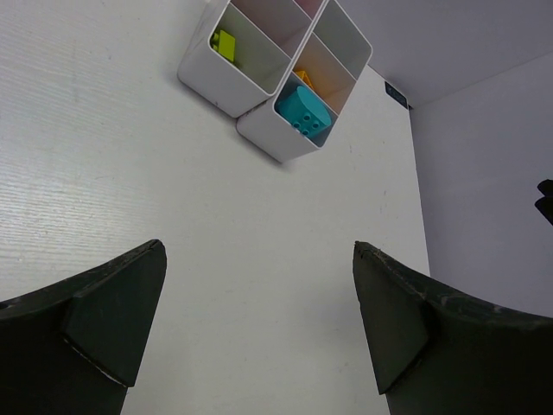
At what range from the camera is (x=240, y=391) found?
369 millimetres

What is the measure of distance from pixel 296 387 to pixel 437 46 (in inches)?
27.33

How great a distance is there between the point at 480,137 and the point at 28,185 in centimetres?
85.5

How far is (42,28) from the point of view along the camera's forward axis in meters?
0.303

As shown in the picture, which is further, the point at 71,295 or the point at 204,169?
the point at 204,169

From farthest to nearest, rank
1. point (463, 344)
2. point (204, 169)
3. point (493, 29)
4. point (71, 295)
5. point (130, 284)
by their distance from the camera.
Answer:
point (493, 29), point (204, 169), point (130, 284), point (71, 295), point (463, 344)

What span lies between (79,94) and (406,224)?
2.085 feet

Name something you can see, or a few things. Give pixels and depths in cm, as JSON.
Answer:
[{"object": "lime brick", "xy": [225, 44], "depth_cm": 35.9}, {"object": "cyan brick", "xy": [303, 110], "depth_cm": 39.2}]

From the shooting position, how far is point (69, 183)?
29.4cm

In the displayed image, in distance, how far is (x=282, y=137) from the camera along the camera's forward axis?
428 mm

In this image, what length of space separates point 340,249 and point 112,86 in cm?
38.5

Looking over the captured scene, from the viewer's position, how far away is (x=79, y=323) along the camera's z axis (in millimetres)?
84

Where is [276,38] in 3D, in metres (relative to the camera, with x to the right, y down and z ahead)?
(0.009, -0.217, 0.426)

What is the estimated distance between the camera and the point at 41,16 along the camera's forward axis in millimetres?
305

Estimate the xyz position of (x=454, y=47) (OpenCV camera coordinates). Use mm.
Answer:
(380, -336, 689)

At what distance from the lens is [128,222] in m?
0.322

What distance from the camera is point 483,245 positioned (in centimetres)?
72.9

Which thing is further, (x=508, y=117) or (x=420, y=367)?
(x=508, y=117)
